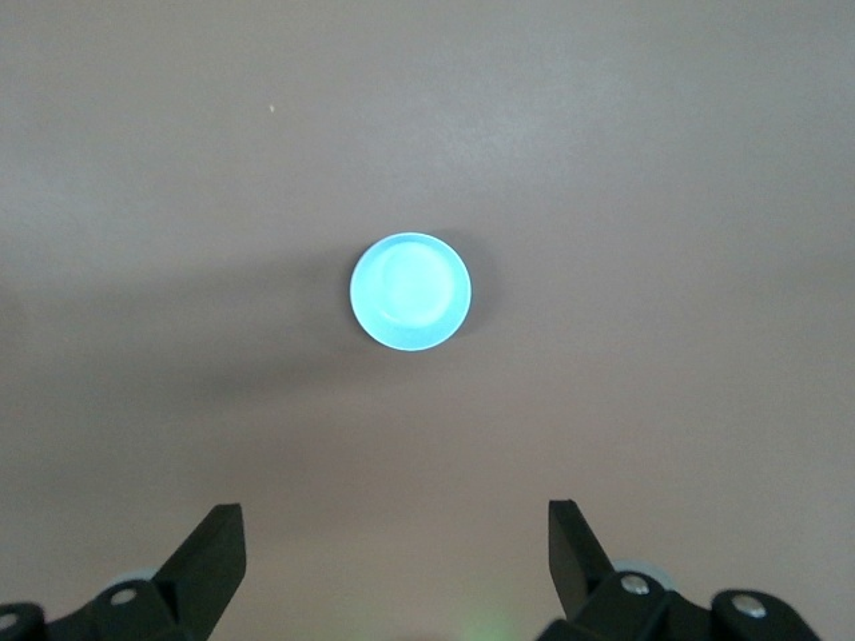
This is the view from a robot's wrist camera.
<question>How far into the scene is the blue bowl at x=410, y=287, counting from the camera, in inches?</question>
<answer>21.8 inches</answer>
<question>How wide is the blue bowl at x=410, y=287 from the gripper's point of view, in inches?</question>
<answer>4.9 inches</answer>
